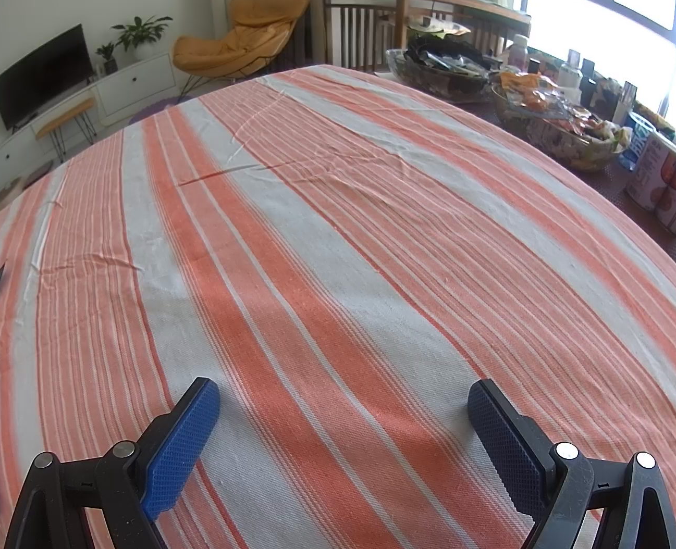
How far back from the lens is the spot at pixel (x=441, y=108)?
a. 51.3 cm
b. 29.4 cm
b. 29.4 cm
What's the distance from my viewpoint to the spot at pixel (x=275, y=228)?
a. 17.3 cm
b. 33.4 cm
a. 17.3 cm
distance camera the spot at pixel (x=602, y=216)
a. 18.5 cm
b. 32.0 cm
a. 18.5 cm
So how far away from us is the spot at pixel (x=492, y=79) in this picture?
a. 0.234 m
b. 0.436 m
b. 0.436 m
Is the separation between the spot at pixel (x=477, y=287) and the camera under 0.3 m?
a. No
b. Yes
b. Yes
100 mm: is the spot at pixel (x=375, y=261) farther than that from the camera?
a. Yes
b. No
a. Yes
